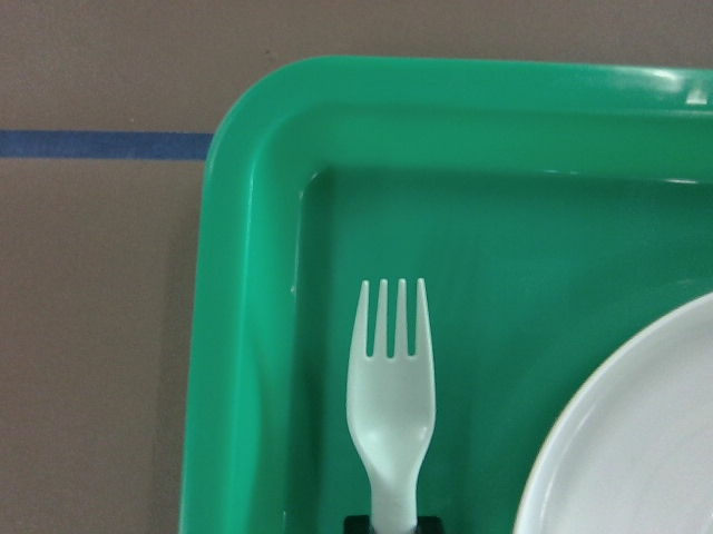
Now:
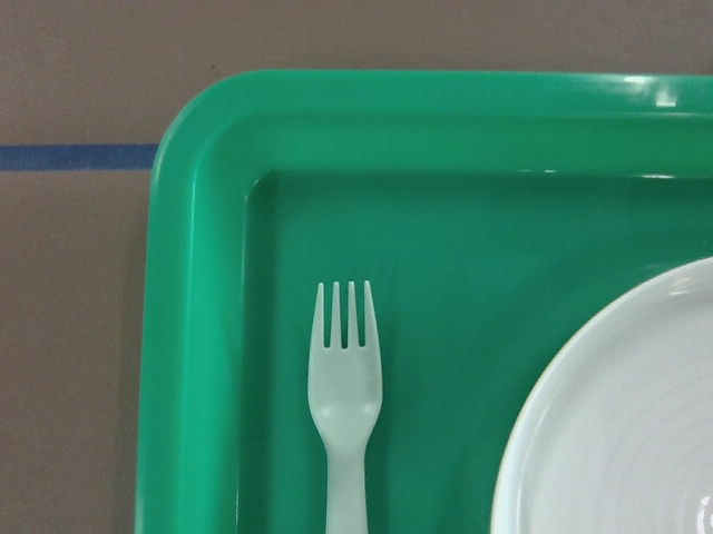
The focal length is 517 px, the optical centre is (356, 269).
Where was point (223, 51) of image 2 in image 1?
[277, 35]
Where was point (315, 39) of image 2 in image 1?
[379, 23]
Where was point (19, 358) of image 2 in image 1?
[52, 358]
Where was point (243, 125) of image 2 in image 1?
[308, 114]
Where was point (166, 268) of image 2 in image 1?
[219, 271]
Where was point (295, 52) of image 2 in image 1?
[357, 37]
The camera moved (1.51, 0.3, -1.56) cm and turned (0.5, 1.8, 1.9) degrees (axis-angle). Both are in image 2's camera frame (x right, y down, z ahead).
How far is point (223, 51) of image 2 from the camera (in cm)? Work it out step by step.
Match in image 1: (277, 35)
Lens distortion: small
Corrected for the turn = (277, 35) rotated by (-0.5, -1.8, -1.9) degrees = (253, 42)
Disparity in x = 253 − 223 = 30 px
Pixels from centre = 253 − 356 = -103 px
Depth = (focal length × move right − pixels from centre × move ahead) / disparity = (517 × 1.51 − (-103) × (-1.56)) / 30 = (780.67 − 160.68) / 30 = 619.99 / 30 = 20.7 cm
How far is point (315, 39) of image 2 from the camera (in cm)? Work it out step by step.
Match in image 1: (379, 23)
Lens distortion: small
Corrected for the turn = (379, 23) rotated by (-0.5, -1.8, -1.9) degrees = (355, 28)
Disparity in x = 355 − 315 = 40 px
Pixels from centre = 355 − 356 = -1 px
Depth = (focal length × move right − pixels from centre × move ahead) / disparity = (517 × 1.51 − (-1) × (-1.56)) / 40 = (780.67 − 1.56) / 40 = 779.11 / 40 = 19.5 cm
